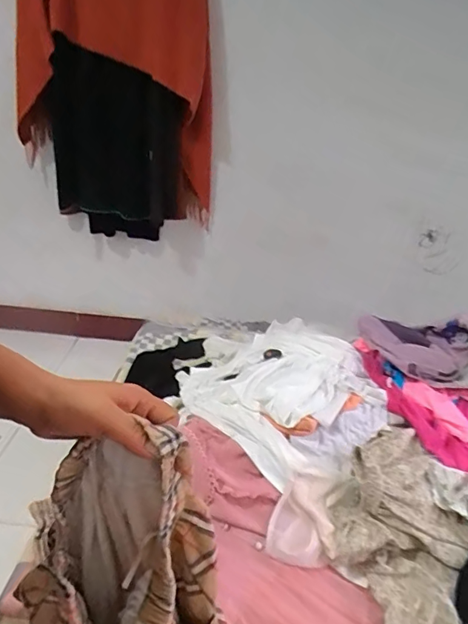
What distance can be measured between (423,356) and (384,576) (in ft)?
1.825

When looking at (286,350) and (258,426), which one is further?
(286,350)

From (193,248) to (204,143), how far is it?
15.69 inches

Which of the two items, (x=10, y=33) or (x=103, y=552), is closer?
(x=103, y=552)

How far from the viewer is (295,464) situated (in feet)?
2.641

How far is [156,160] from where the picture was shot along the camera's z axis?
1.630 m

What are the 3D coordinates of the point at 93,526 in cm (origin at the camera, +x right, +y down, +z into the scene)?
(-13.0, 19.8, 43.5)

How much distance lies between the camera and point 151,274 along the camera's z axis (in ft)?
6.378

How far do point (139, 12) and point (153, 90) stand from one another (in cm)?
21.2

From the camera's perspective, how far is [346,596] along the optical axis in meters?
0.698

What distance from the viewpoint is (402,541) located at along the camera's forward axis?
29.23 inches

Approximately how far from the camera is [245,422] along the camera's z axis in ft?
2.835

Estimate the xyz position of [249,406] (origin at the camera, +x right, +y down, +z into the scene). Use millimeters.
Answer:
(29, 175, 880)

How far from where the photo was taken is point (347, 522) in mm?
750

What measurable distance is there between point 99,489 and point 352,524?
0.479 m

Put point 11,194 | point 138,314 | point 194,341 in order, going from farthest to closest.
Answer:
point 138,314 → point 11,194 → point 194,341

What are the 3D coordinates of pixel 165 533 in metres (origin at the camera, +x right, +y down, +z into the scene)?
(-0.057, 0.183, 0.392)

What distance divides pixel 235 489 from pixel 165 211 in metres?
1.137

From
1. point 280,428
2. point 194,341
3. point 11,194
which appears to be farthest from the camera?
point 11,194

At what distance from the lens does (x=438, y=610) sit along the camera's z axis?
68.4cm

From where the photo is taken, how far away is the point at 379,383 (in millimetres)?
1071

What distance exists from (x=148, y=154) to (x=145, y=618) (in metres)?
1.464

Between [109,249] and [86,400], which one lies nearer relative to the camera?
[86,400]
